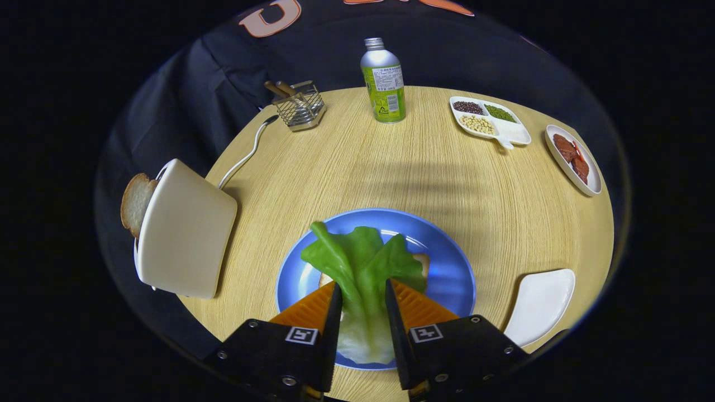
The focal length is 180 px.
Query: Tell me the distance from the viewpoint to the blue plate @ (447, 245).
Result: Roughly 160mm.
Query: From this vantage point, how far off is the bread @ (423, 262)?
Result: Roughly 165mm.
Query: Is the table @ (391, 167) more remote from the camera than the spot at (323, 92)? Answer yes or no.
Result: No.
Query: How far is the spot at (461, 105) from where the picture was taken?
Result: Roughly 282mm.
Query: What distance separates the spot at (357, 308) from the camera?
Result: Roughly 125mm.
Query: Say whether the spot at (272, 211) is located less than 160mm from the camera that shot this. Answer yes or no.
Result: No.
Query: What is the Euclidean distance between the blue plate @ (447, 245) and the bread @ (423, 262)?
Result: Roughly 30mm.
